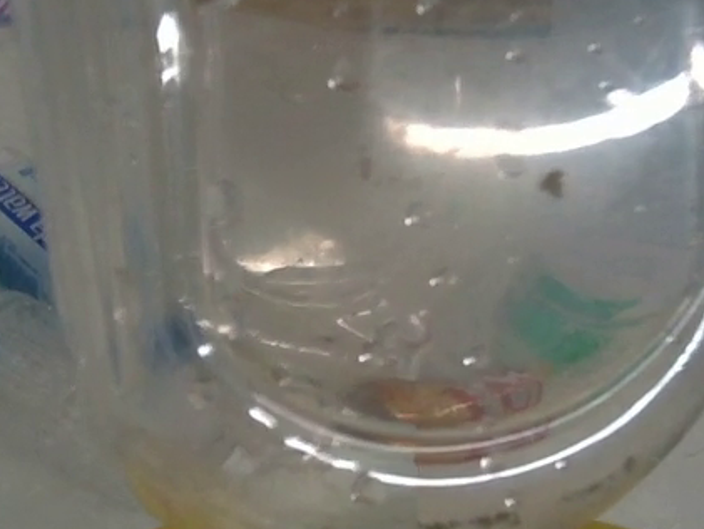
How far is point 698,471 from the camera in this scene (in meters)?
0.458

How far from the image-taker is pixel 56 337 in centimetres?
34.9

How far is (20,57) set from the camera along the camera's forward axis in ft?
1.767

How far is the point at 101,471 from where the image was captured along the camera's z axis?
337mm

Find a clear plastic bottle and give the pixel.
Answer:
(408, 240)

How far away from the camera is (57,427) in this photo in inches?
13.64

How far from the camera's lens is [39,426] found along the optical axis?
13.53 inches

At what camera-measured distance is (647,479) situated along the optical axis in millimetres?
439

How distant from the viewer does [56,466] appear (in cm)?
33.3
